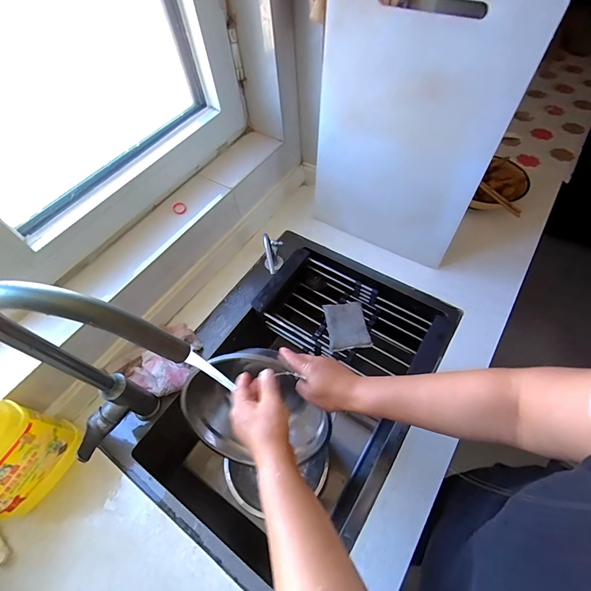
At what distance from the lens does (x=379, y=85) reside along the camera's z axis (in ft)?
1.846

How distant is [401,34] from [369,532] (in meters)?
0.750

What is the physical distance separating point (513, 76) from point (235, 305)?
607 millimetres

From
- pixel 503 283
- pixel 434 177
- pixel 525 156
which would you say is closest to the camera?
pixel 434 177

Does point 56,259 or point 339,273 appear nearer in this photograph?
point 56,259

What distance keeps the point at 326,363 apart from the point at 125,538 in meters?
0.418

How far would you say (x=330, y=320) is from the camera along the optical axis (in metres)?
0.771

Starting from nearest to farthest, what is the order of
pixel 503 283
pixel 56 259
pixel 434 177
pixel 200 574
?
pixel 200 574 → pixel 56 259 → pixel 434 177 → pixel 503 283

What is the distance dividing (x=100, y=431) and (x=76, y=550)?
192mm

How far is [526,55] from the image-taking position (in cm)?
43.9

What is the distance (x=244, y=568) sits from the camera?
483mm

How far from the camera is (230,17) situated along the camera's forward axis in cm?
64.5

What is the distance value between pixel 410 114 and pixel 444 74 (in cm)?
7.8

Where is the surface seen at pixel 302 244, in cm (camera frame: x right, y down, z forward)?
(1.8, -12.6, 81.6)

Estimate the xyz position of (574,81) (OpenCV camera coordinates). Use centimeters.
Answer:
(82.4, -63.1, 97.7)

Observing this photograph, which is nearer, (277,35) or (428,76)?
(428,76)

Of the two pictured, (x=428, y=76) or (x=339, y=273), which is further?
(x=339, y=273)

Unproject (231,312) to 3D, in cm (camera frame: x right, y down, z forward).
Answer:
(-14.0, 3.8, 71.6)

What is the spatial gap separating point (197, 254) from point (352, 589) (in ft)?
2.088

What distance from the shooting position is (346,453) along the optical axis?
101.2 centimetres

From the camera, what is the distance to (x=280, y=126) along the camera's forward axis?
79.0 centimetres

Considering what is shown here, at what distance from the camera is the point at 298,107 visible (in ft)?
2.581

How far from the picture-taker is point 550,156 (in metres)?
0.894
